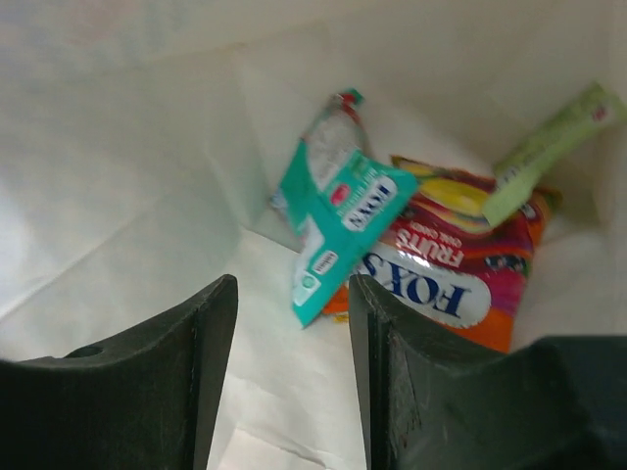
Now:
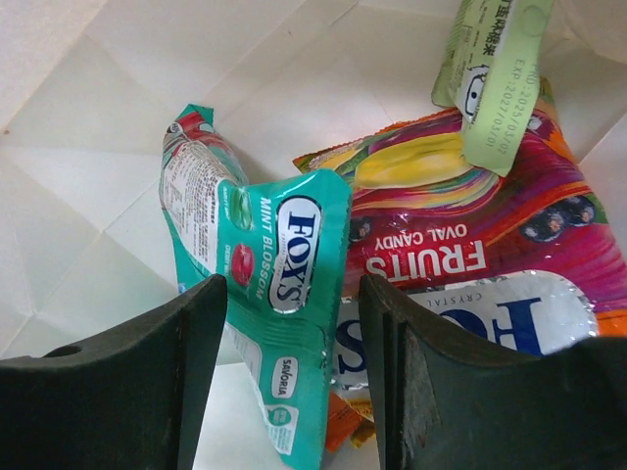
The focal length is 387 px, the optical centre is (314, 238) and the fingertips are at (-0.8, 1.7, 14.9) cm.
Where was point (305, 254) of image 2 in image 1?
[376, 207]
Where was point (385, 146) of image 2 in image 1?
[448, 179]
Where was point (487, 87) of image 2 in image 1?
[511, 180]
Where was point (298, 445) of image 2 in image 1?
[308, 303]
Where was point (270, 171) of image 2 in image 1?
[373, 153]
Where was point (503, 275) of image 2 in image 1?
[462, 273]
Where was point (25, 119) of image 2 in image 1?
[258, 44]
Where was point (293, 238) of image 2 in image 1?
[375, 196]
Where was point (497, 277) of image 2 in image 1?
[459, 273]
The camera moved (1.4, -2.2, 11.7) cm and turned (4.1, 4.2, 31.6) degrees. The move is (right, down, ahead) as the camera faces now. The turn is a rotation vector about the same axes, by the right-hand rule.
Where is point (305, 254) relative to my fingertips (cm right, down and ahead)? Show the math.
In image 1: (376, 207)
Lens distortion: small
Corrected for the turn = (376, 207) rotated by (-4.1, -4.2, -31.6) degrees = (331, 214)
Shift in y = 214 - 254 = -40 px
Pixels from centre = 214 - 238 = -24 px
Depth = (focal length * move down - pixels from centre * move ahead) / shift = (387 * (-2.2) - (-24) * 11.7) / (-40) = (-851.4 - (-280.8)) / (-40) = -570.6 / (-40) = 14.3 cm
Right of the camera = (x - centre x) * depth / focal length = (305 - 314) * 14.3 / 387 = -0.3 cm
Down from the camera = (y - centre y) * depth / focal length = (254 - 238) * 14.3 / 387 = 0.6 cm
From the fingertips = (right, down, depth) - fingertips = (-0.3, 0.6, 14.3) - (-0.8, 1.7, 14.9) = (0.5, -1.1, -0.6) cm
Between the fingers? maybe
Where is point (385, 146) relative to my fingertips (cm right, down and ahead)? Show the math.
In image 1: (448, 179)
Lens distortion: small, but there's too little parallax to triangulate reliably
Depth by eye: about 17.4 cm
Right of the camera = (x - centre x) * depth / focal length = (385 - 314) * 17.4 / 387 = 3.2 cm
Down from the camera = (y - centre y) * depth / focal length = (146 - 238) * 17.4 / 387 = -4.1 cm
From the fingertips = (right, down, depth) - fingertips = (3.2, -4.1, 17.4) - (-0.8, 1.7, 14.9) = (4.0, -5.8, 2.5) cm
Between the fingers? no
